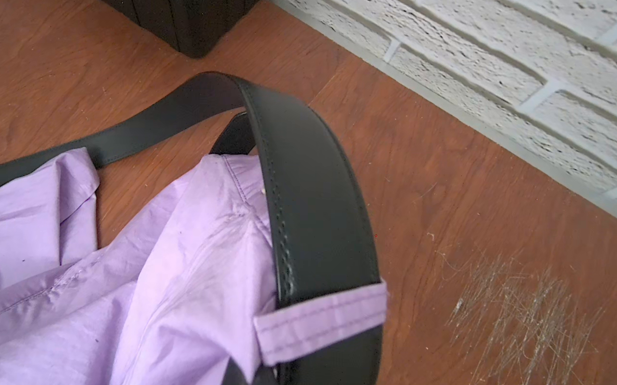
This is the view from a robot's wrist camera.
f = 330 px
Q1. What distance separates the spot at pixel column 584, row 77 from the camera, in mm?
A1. 392 millimeters

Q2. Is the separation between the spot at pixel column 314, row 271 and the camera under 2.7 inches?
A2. nope

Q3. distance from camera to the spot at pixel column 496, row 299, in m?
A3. 0.370 meters

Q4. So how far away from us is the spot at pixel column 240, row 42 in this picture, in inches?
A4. 16.9 inches

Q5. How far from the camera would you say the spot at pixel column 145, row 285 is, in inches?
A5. 7.8 inches

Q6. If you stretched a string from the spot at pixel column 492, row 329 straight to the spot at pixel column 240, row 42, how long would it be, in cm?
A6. 42.1 centimeters

